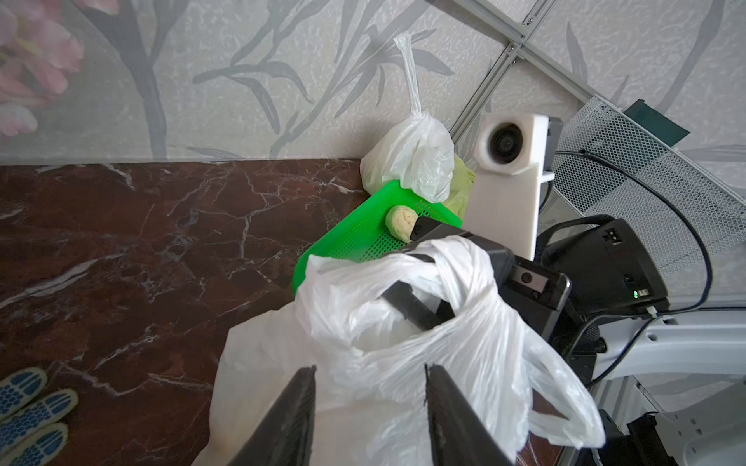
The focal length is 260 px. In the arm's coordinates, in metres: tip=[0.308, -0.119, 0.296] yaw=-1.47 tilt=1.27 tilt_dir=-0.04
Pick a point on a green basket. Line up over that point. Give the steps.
Green basket: at (358, 228)
Going straight down, the gripper lands at: (265, 462)
Gap right in the image ≈ 0.069 m
Gap up in the image ≈ 0.293 m
Image right, in the arm's axes = (cos(yaw), sin(yaw)) = (cos(-1.47), sin(-1.47)) = (0.101, -0.995)
Image up, in the arm's axes = (-sin(yaw), cos(yaw)) = (0.995, 0.101)
Move = gap right × image right + gap up × image up = 0.069 × (0.101, -0.995) + 0.293 × (0.995, 0.101) = (0.299, -0.039) m
Goal = tip + move = (0.308, -0.119) + (0.299, -0.039) = (0.607, -0.158) m
Length of the move = √(0.299² + (-0.039)²) = 0.302 m
Lined up before the move (within 0.02 m)? 0.302 ≥ 0.02, so no
